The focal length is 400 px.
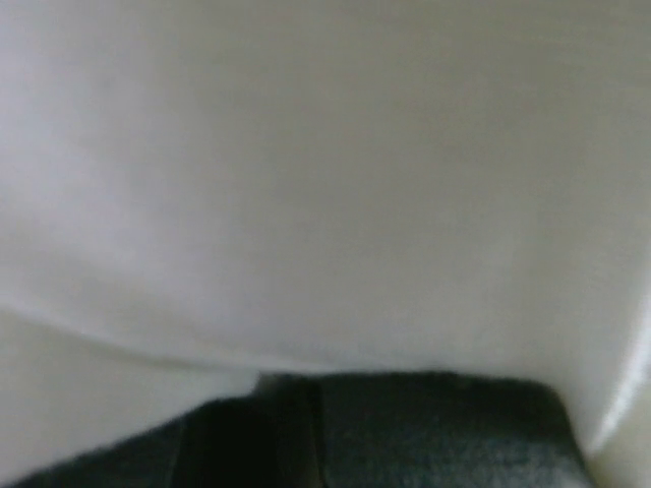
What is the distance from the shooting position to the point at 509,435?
3.1cm

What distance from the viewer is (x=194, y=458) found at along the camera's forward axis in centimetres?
3.8

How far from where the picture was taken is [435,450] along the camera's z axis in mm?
30

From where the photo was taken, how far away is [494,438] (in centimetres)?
3.1

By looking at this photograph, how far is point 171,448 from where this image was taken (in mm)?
34

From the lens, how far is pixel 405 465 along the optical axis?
2.9cm

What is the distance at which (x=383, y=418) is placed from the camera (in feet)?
0.105

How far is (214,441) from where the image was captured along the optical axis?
4.4 centimetres
